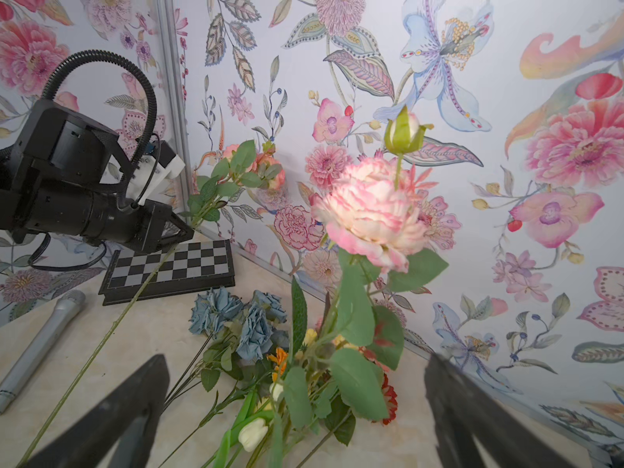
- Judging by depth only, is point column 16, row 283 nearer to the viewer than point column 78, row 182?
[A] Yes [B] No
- [B]
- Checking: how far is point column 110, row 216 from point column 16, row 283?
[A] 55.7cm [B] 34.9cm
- [A]
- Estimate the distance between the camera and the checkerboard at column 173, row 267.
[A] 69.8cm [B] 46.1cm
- [A]
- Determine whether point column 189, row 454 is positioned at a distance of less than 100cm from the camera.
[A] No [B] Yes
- [B]
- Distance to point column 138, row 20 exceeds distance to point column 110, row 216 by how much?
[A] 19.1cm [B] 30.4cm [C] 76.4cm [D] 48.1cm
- [B]
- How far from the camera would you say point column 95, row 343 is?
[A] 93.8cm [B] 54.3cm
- [B]
